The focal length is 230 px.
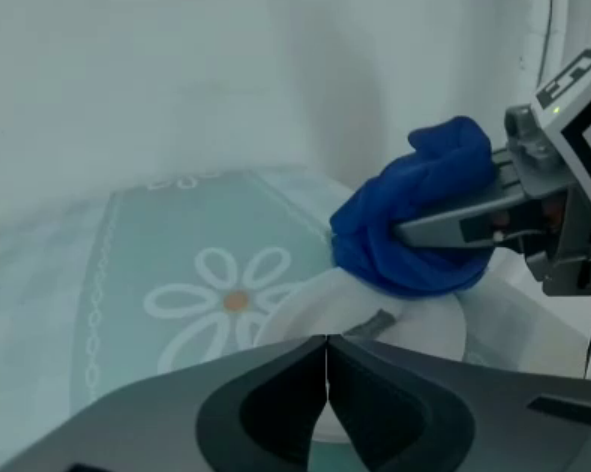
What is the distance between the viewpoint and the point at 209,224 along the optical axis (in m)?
0.29

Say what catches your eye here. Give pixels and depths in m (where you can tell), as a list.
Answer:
- plate (297,318)
- cloth (374,234): 0.155 m

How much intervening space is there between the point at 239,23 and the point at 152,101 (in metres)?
0.21

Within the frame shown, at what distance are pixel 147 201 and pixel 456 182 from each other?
402mm

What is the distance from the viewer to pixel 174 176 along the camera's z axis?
0.42 meters

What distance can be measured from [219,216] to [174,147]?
0.21m

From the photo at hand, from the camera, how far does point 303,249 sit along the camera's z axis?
251 mm

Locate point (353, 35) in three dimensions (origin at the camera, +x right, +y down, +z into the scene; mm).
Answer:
(123, -476, 410)

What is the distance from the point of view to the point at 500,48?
50.6 centimetres

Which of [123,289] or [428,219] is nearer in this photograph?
[428,219]

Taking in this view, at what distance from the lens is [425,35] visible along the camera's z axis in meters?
0.47

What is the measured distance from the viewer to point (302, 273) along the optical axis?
0.721 feet

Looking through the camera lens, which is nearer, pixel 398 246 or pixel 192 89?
pixel 398 246

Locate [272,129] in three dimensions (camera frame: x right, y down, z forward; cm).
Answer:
(-5.4, -22.8, 45.8)

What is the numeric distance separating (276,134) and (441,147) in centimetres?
40.7

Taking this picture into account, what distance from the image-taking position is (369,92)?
1.662 ft

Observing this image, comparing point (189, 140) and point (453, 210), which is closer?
point (453, 210)

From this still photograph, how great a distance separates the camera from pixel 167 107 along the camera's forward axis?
1.158ft
